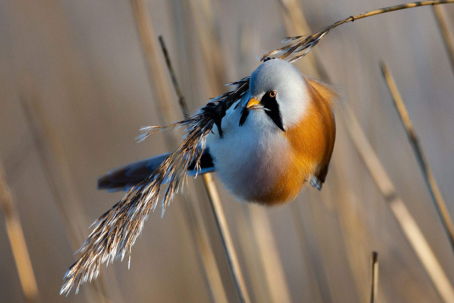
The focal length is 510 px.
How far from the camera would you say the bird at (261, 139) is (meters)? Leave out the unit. 0.210
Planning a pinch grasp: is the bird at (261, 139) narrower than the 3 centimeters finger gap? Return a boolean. false
